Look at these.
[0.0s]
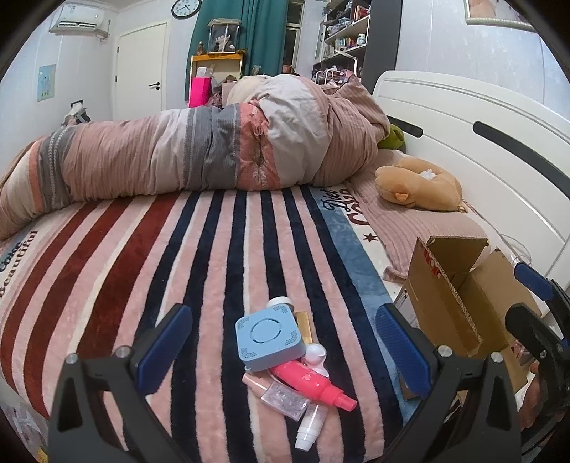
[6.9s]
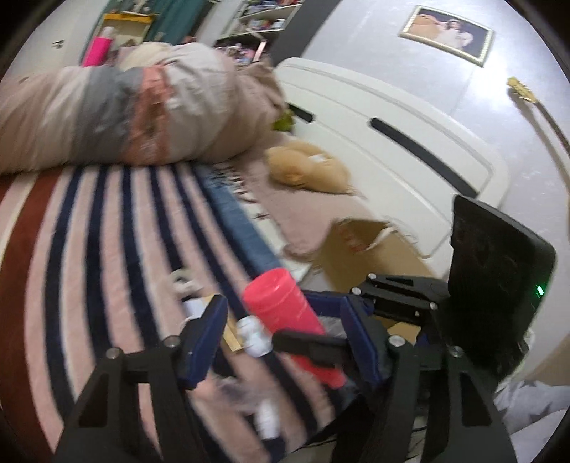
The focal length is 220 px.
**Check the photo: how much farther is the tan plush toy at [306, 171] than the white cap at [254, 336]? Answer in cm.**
29.1 centimeters.

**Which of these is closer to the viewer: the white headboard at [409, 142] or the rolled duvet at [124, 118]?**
The rolled duvet.

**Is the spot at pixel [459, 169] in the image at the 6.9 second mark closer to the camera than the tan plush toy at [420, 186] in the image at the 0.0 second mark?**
No.

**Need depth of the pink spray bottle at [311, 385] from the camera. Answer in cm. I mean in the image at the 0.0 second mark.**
20.1 centimeters.

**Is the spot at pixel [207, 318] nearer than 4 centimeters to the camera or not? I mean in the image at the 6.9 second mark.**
No.

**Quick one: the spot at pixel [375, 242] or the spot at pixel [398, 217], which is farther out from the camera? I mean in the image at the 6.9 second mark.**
The spot at pixel [398, 217].

